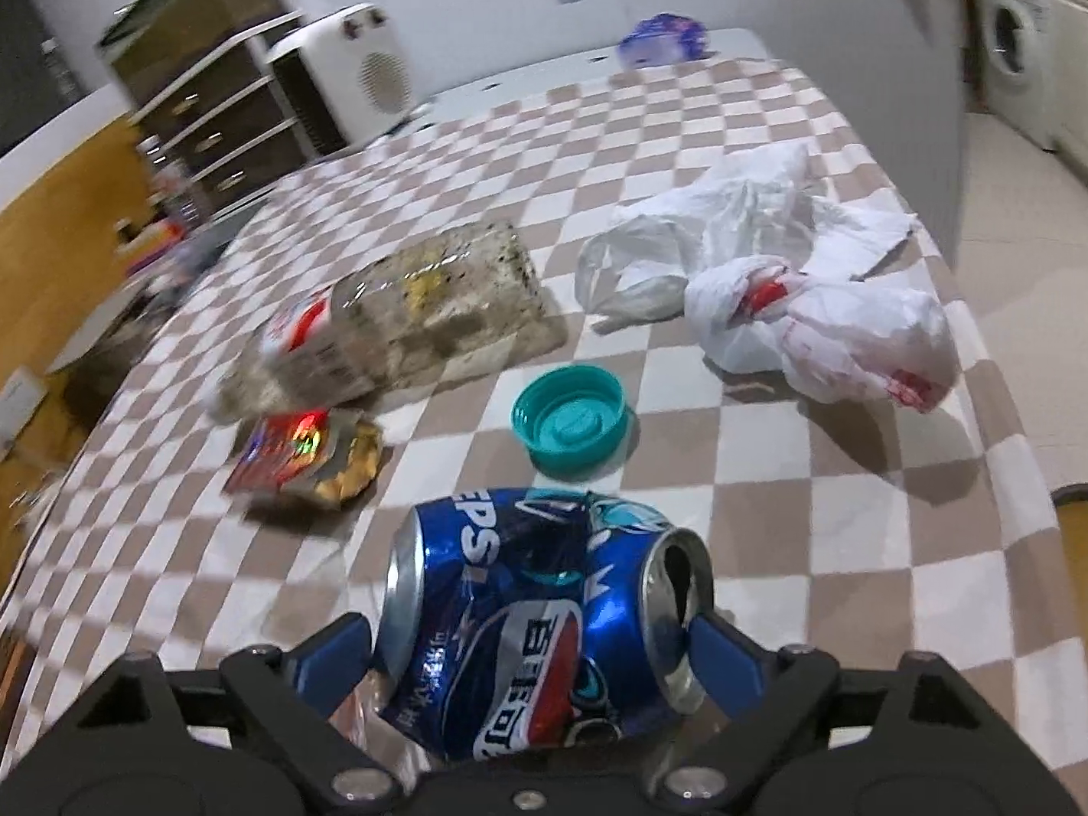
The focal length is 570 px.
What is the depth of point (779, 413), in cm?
22.1
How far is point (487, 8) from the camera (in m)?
0.721
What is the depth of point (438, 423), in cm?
28.8
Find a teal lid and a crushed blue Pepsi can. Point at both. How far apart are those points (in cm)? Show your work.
Teal lid: pixel (570, 419), depth ~ 24.8 cm
Crushed blue Pepsi can: pixel (536, 612), depth ~ 11.9 cm
Offset in the image plane ~ 5.6 cm
Depth offset = 24.8 - 11.9 = 12.9 cm
Total distance = sqrt(offset in the image plane**2 + depth offset**2) = sqrt(5.6**2 + 12.9**2) = 14.1 cm
